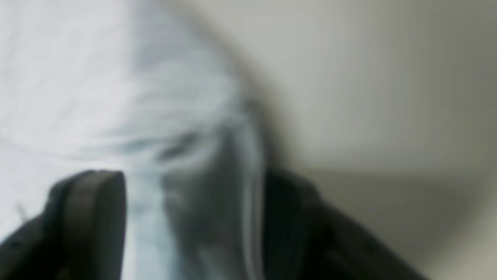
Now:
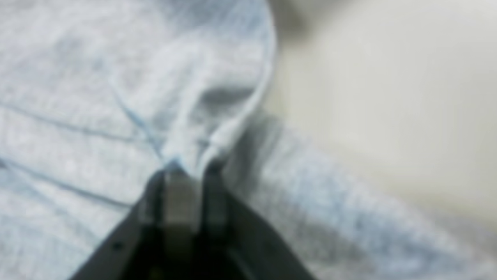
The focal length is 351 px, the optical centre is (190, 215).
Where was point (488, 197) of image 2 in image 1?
out of view
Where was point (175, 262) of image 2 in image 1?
moved
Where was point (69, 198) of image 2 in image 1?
out of view
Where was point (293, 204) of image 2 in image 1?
out of view
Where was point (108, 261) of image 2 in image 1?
on the gripper
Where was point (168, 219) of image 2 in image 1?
moved
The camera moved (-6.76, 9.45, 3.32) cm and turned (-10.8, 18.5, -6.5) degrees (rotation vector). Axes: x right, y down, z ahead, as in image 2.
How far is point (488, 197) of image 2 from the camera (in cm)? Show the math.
In image 1: out of view, so can't triangulate
Depth by eye ~ 10.9 cm
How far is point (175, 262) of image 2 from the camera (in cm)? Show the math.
In image 1: it moved, so can't triangulate
Depth by eye ~ 9.2 cm
